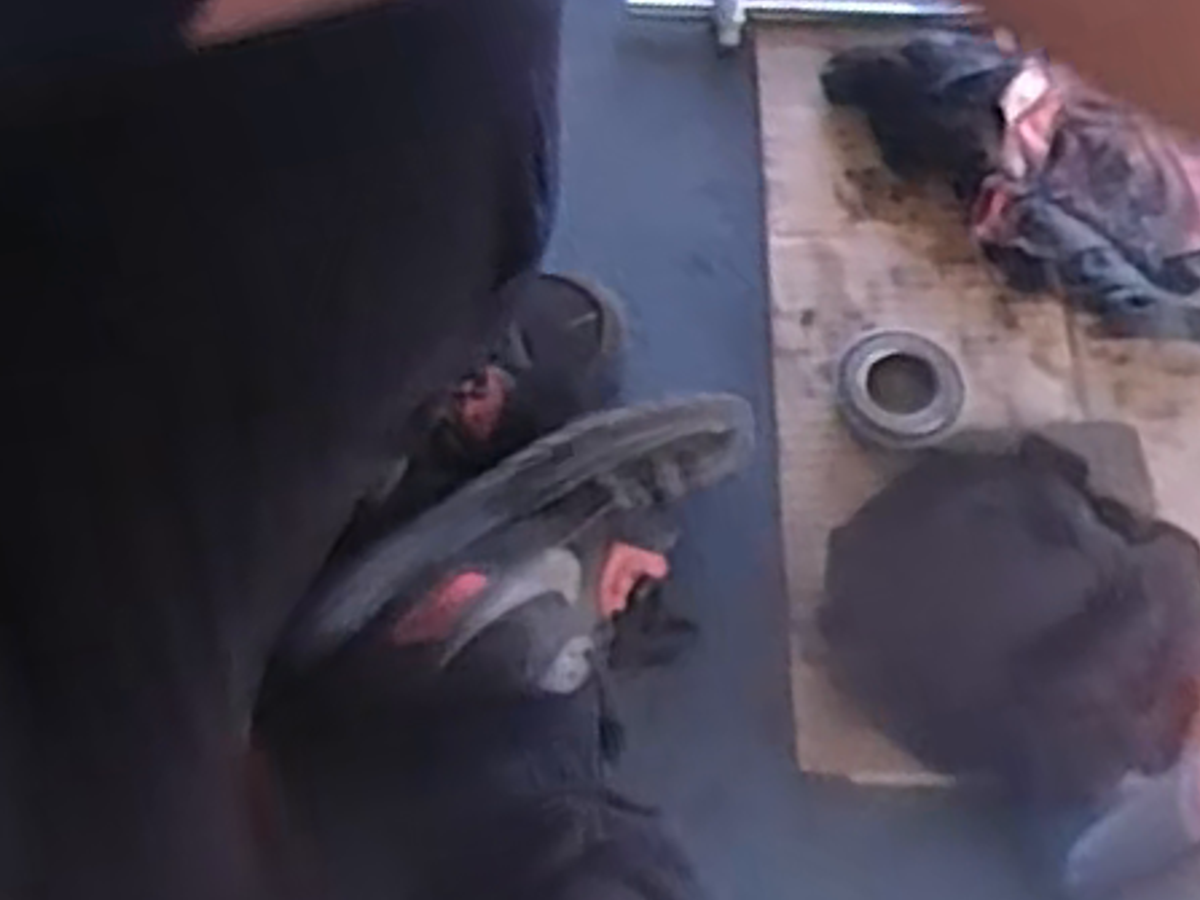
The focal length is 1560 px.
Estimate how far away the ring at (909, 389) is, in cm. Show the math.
Edge pixels: (835, 389), (966, 389)
Actual span ≈ 7.2 cm
Span in the image = 966 − 835 = 131 px
Distance from the camera = focal length × actual span / span in the image = 1560 × 7.2 / 131 = 85.7 cm
